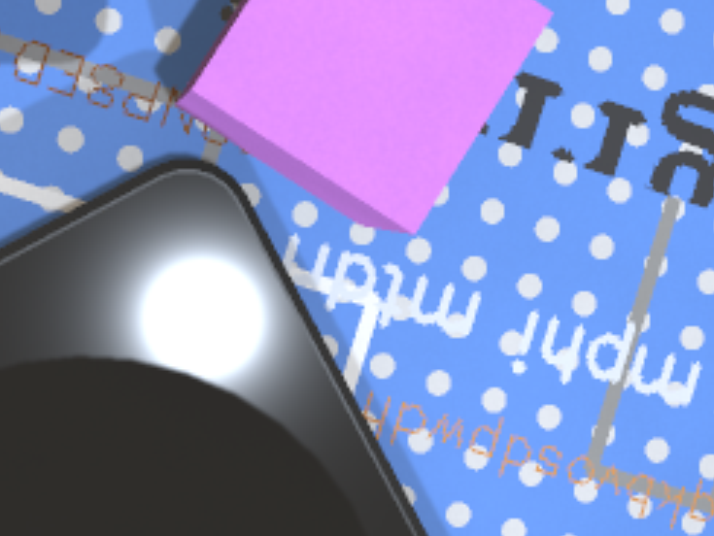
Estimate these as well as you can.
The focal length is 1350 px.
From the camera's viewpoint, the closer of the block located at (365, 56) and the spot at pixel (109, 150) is the block located at (365, 56).
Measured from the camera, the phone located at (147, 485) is 19 cm away.
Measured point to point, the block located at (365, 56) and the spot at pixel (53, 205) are 5 cm apart.
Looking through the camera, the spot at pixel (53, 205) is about 19 cm away.
